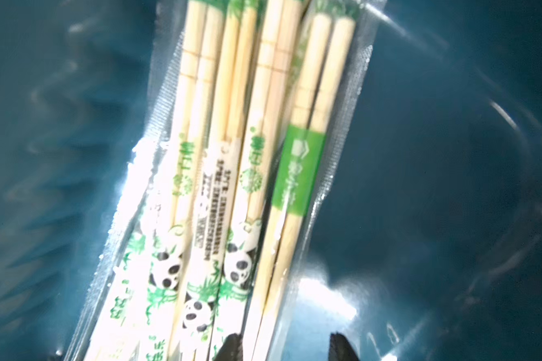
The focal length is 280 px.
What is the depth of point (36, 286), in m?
0.110
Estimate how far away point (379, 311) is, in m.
0.109
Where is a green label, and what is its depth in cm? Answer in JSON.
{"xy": [302, 151], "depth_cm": 8.6}
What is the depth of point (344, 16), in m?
0.077
